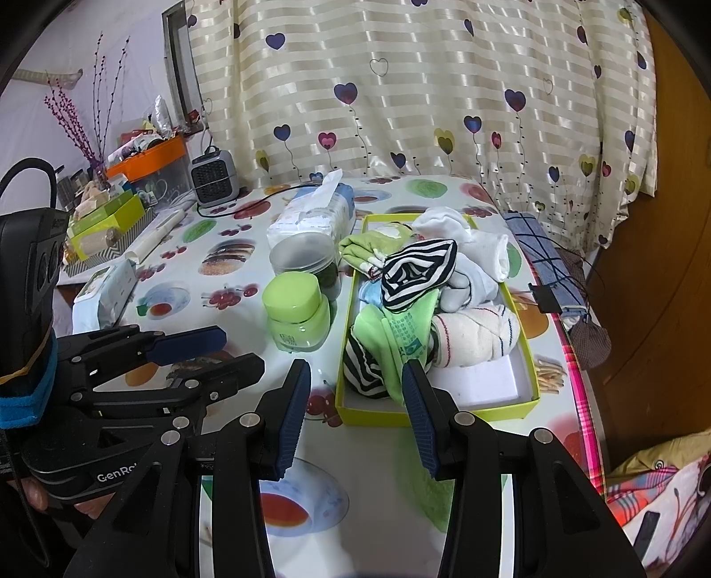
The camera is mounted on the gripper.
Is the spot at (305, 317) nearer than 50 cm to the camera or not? Yep.
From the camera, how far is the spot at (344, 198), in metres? About 0.361 m.
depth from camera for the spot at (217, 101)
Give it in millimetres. About 515 mm.
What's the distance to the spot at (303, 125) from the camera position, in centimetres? About 60.9 cm.
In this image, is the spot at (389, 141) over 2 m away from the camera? Nope.
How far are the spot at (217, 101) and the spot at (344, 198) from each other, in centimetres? About 53.5 cm.
